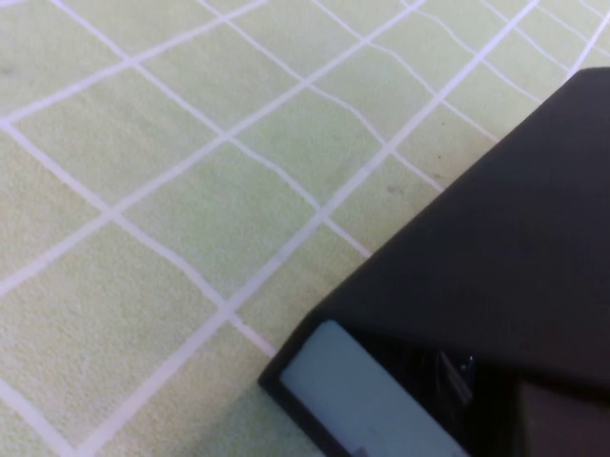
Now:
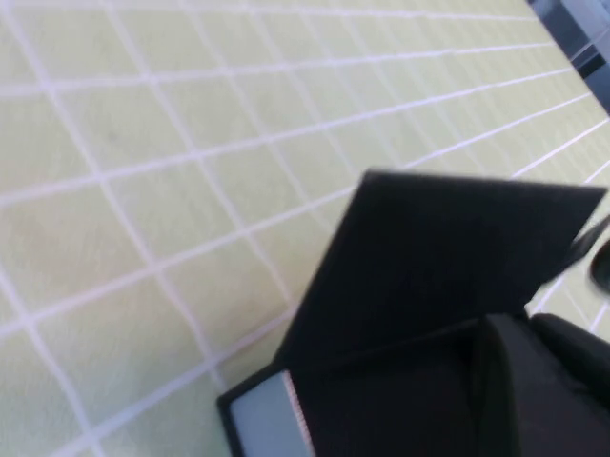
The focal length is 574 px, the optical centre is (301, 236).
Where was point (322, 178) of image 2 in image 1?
[312, 46]
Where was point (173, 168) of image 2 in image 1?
[106, 82]
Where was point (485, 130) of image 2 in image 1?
out of view
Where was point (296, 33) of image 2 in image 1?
out of view
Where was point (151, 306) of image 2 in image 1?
[120, 261]
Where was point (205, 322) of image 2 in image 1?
[204, 260]
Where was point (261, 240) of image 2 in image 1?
[253, 139]
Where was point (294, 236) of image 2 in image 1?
[296, 123]
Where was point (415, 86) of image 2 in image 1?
out of view
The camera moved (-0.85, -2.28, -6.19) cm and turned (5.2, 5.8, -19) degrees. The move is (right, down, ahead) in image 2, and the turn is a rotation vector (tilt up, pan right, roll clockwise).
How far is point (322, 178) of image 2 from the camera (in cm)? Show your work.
In image 1: (312, 46)
Lens distortion: small
Without the rotation = (312, 46) rotated by (-5.2, -5.8, 19) degrees = (307, 106)
Shift in y = 106 - 178 = -72 px
Pixels from centre = 106 - 236 = -130 px
Depth = (focal length * move down - pixels from centre * move ahead) / shift = (574 * (-2.28) - (-130) * (-6.19)) / (-72) = (-1308.72 - 804.7) / (-72) = -2113.42 / (-72) = 29.4 cm
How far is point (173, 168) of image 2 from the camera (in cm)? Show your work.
In image 1: (106, 82)
Lens distortion: small
Without the rotation = (106, 82) rotated by (-5.2, -5.8, 19) degrees = (100, 67)
Shift in y = 67 - 168 = -101 px
Pixels from centre = 67 - 236 = -169 px
Depth = (focal length * move down - pixels from centre * move ahead) / shift = (574 * (-2.28) - (-169) * (-6.19)) / (-101) = (-1308.72 - 1046.11) / (-101) = -2354.83 / (-101) = 23.3 cm
